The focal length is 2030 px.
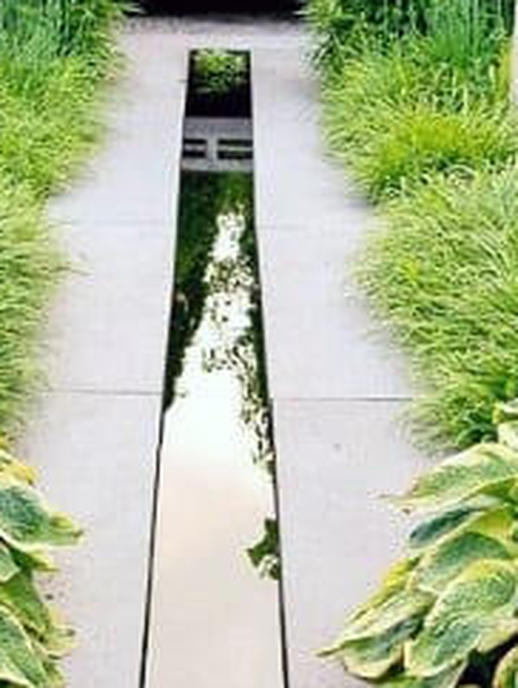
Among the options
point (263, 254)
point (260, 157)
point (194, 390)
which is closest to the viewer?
point (194, 390)

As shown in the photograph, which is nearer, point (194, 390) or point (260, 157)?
point (194, 390)

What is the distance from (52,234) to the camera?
6620 millimetres

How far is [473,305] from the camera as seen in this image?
5643mm

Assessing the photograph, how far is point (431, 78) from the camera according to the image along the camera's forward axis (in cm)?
855

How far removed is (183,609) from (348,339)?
1791mm

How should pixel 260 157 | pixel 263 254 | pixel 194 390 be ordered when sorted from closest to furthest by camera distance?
pixel 194 390 < pixel 263 254 < pixel 260 157

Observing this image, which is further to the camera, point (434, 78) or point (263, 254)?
point (434, 78)

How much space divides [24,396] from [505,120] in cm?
285

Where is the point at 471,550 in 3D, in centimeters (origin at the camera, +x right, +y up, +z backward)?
(38, -37, -366)

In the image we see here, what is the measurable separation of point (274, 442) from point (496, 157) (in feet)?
8.11

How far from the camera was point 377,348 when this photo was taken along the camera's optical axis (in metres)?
5.85

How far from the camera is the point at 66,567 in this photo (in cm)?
431

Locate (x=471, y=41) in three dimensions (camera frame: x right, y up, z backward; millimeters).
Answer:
(910, 1295, -8938)

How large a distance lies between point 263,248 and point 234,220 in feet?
2.85

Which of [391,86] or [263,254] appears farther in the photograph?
[391,86]

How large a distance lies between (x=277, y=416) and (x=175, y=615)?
43.2 inches

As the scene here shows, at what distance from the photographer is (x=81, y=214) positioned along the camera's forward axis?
290 inches

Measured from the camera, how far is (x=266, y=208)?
7.54 m

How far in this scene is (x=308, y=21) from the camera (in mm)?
10638

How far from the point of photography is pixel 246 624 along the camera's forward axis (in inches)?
166

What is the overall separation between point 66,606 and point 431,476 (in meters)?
0.81

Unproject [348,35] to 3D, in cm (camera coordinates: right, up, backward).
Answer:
(42, 145, -982)
